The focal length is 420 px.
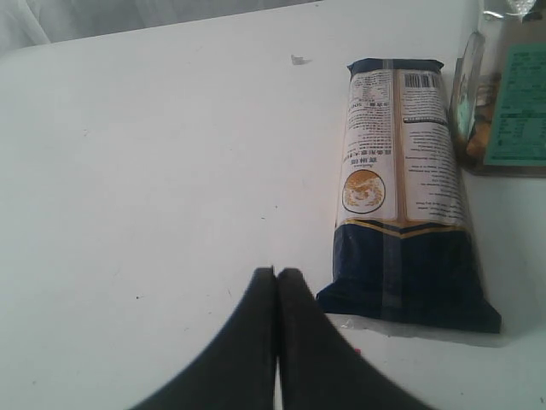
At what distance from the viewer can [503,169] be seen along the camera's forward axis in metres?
0.314

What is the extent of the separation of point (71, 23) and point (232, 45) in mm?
359

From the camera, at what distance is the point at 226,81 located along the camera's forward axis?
50.5cm

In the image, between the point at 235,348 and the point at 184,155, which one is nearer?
the point at 235,348

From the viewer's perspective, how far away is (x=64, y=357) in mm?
262

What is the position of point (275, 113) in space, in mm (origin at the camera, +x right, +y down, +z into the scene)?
(4, -76, 435)

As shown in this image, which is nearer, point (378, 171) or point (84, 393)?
point (84, 393)

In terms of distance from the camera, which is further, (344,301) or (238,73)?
(238,73)

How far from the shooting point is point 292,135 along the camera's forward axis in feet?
1.315

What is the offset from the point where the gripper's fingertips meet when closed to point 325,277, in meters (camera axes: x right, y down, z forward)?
(0.034, 0.028, 0.155)

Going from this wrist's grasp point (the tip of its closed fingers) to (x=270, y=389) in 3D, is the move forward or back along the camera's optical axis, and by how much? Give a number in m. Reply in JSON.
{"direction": "back", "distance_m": 0.055}

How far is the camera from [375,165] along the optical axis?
0.305 metres

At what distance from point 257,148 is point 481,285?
22.0cm

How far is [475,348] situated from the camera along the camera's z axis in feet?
0.743

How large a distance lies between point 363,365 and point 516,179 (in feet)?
0.969

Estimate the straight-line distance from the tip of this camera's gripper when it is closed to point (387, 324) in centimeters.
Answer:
14.9

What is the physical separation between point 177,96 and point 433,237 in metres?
0.350

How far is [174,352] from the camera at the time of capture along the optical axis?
0.252 m

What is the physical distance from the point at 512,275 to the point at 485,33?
14.9cm

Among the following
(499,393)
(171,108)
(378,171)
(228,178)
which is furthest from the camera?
(171,108)

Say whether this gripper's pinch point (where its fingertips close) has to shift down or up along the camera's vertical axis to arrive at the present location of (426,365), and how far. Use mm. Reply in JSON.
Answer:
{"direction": "down", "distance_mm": 63}

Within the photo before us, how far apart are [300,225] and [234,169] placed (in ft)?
0.314

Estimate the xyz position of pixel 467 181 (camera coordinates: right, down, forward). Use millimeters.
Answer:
(148, -3, 320)

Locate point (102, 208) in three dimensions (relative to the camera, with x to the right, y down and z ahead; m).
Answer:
(-0.145, 0.020, 0.363)

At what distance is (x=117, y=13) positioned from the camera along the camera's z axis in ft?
2.438

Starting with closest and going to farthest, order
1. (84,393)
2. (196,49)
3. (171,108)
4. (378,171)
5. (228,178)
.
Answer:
1. (84,393)
2. (378,171)
3. (228,178)
4. (171,108)
5. (196,49)

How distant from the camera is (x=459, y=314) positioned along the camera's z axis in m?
0.229
